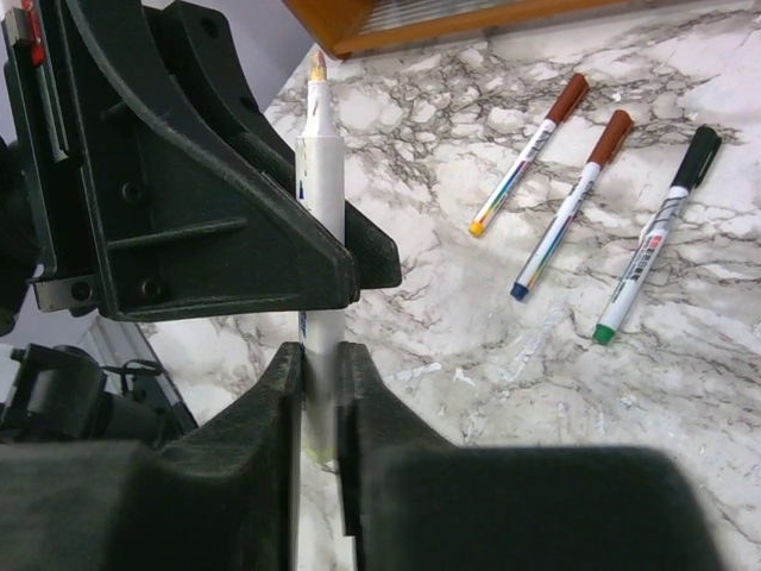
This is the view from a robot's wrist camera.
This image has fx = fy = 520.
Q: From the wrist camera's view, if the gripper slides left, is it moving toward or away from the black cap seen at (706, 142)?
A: away from
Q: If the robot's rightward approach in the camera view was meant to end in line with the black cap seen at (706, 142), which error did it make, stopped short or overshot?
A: stopped short
